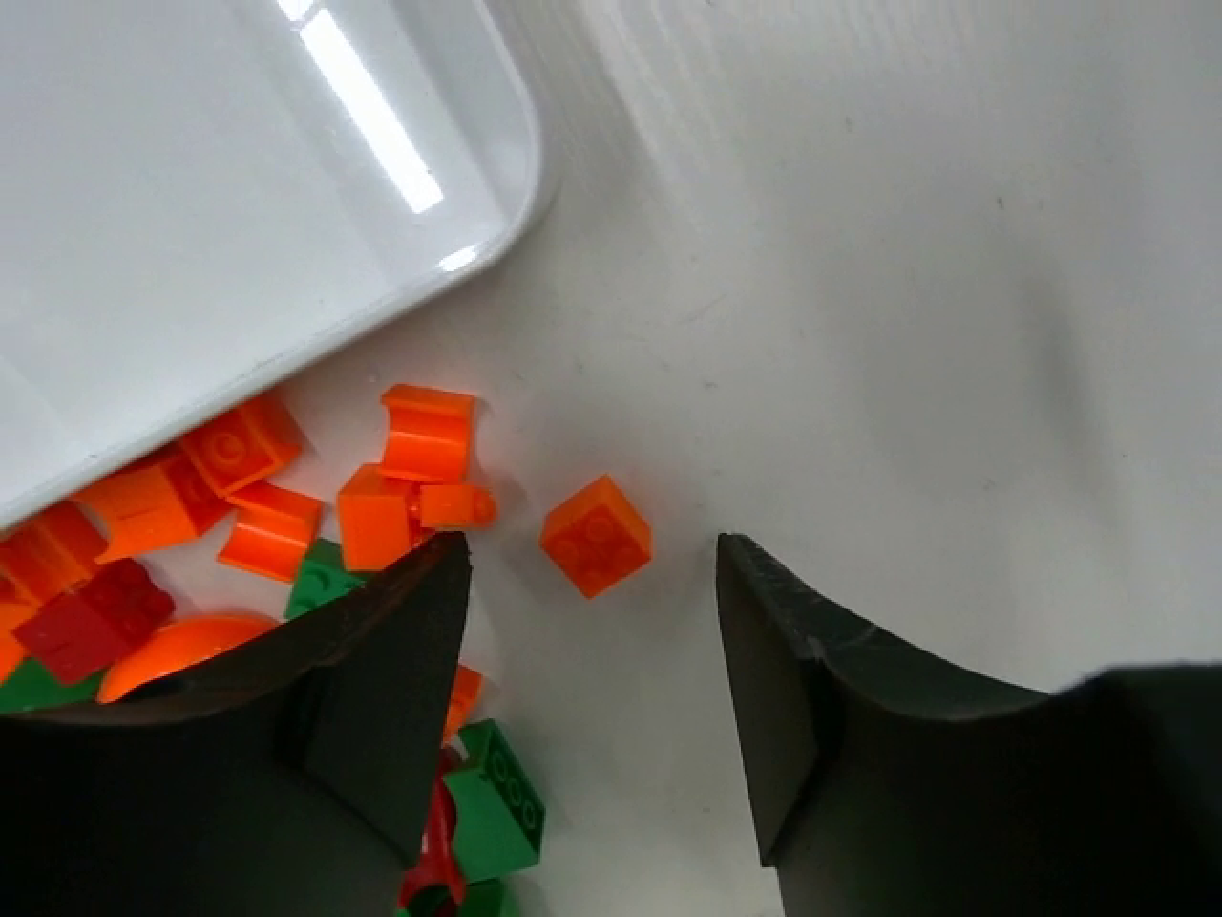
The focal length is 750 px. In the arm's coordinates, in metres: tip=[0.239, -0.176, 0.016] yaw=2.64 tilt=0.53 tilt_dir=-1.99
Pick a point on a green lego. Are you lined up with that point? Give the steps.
Green lego: pixel (499, 831)
Spot straight below the gripper: (587, 550)
Gap right in the image ≈ -0.021 m
Gap up in the image ≈ -0.067 m
Image right, in the arm's axes = (cos(yaw), sin(yaw)) = (cos(2.64), sin(2.64)) = (-0.877, 0.481)
Image up, in the arm's axes = (-sin(yaw), cos(yaw)) = (-0.481, -0.877)
Move = gap right · image right + gap up · image up = -0.021 · (-0.877, 0.481) + (-0.067) · (-0.481, -0.877) = (0.051, 0.049) m
Goal = tip + move = (0.239, -0.176) + (0.051, 0.049) = (0.290, -0.127) m
Length of the move = √(0.051² + 0.049²) = 0.071 m
Lined up (within 0.02 m)? 0.071 ≥ 0.02, so no
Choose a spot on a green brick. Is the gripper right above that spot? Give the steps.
Green brick: pixel (31, 688)
Spot straight below the gripper: (587, 550)
Gap right in the image ≈ -0.117 m
Gap up in the image ≈ -0.029 m
Image right, in the arm's axes = (cos(yaw), sin(yaw)) = (cos(2.64), sin(2.64)) = (-0.877, 0.481)
Image up, in the arm's axes = (-sin(yaw), cos(yaw)) = (-0.481, -0.877)
Move = gap right · image right + gap up · image up = -0.117 · (-0.877, 0.481) + (-0.029) · (-0.481, -0.877) = (0.117, -0.031) m
Goal = tip + move = (0.239, -0.176) + (0.117, -0.031) = (0.356, -0.207) m
Length of the move = √(0.117² + (-0.031)²) = 0.121 m
Lined up (within 0.02 m)? 0.121 ≥ 0.02, so no
